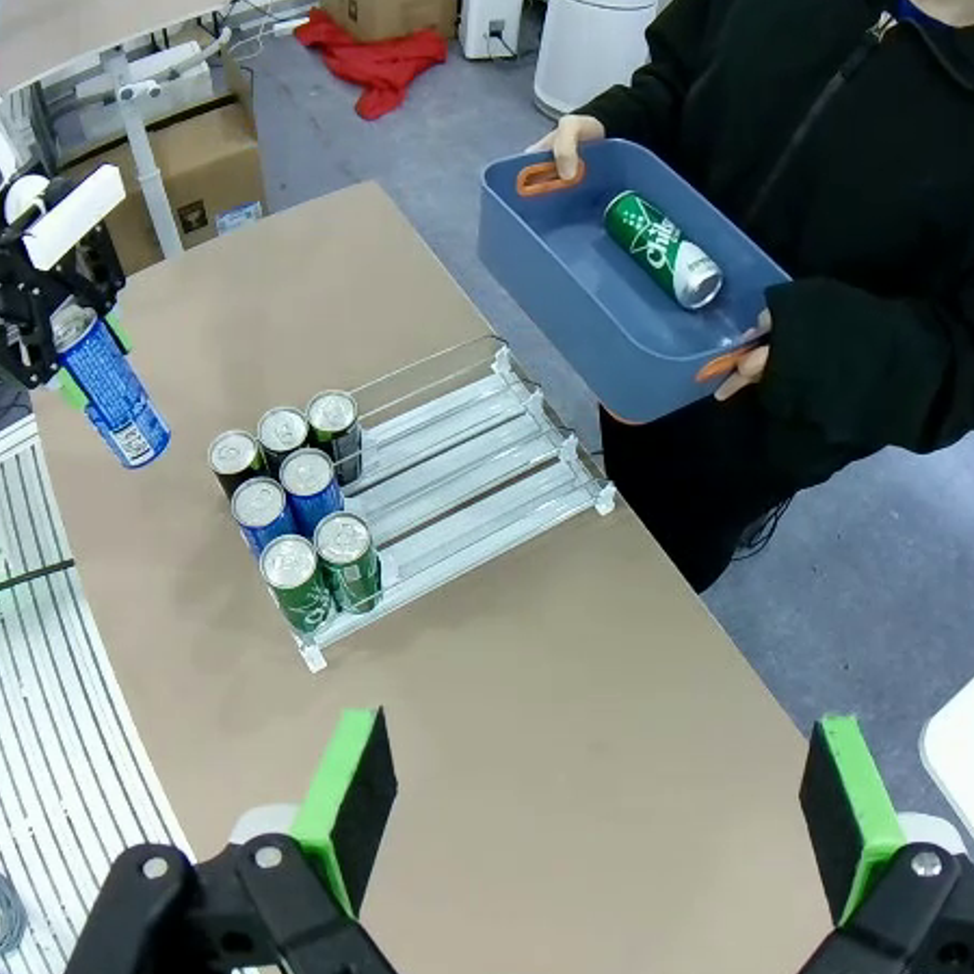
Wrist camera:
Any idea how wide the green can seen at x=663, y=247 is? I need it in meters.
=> 0.053 m.
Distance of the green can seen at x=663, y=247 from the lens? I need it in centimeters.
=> 71.7 cm.
